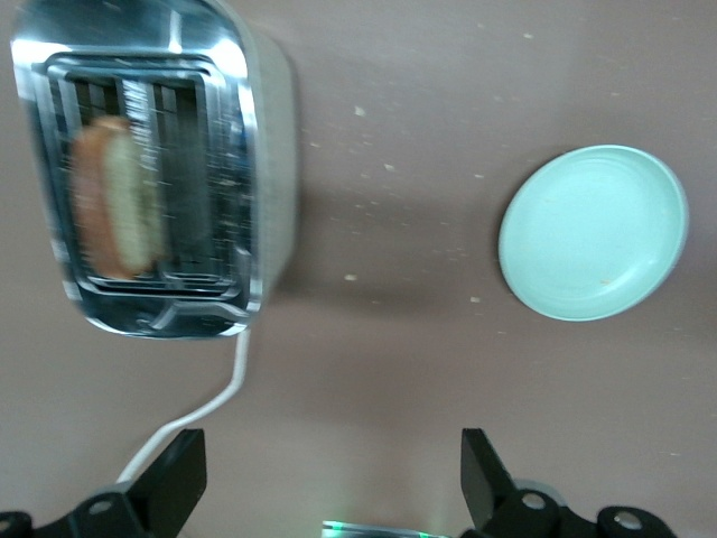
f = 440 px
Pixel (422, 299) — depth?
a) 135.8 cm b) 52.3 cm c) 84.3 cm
b

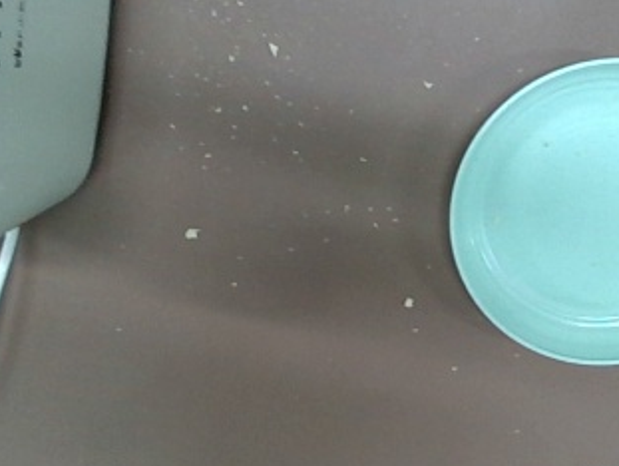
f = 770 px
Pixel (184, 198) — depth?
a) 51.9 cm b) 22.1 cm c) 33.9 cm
a

